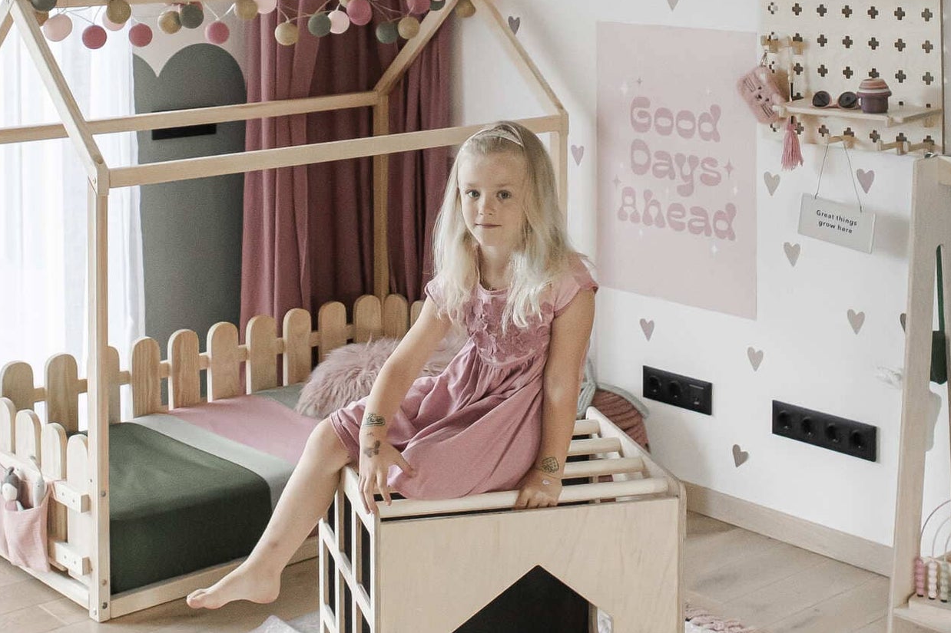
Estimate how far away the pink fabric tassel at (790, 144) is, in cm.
352.5
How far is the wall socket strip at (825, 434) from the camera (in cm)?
358.2
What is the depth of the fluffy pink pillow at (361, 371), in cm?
385.7
